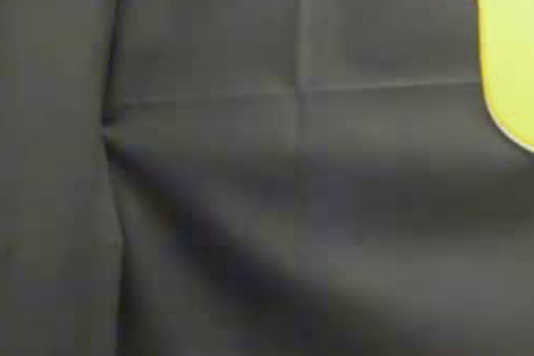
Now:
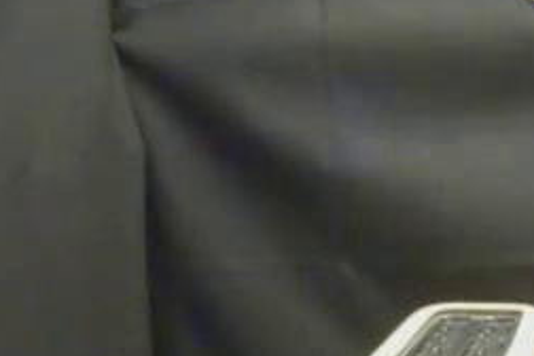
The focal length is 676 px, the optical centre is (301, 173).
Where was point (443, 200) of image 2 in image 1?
[401, 310]
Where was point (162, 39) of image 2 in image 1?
[148, 138]
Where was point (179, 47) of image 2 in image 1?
[163, 148]
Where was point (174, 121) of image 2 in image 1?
[153, 216]
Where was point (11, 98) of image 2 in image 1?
[1, 185]
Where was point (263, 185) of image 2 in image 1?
[232, 283]
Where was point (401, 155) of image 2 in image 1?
[364, 266]
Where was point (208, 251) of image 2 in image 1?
[175, 340]
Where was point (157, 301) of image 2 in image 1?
out of view
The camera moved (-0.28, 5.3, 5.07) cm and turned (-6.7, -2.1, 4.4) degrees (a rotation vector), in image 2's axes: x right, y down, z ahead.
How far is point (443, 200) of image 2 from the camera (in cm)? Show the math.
In image 1: (401, 310)
Lens distortion: too large to triangulate
Depth ~ 82.2 cm
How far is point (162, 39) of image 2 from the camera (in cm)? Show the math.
In image 1: (148, 138)
Lens distortion: too large to triangulate
Depth ~ 91.3 cm
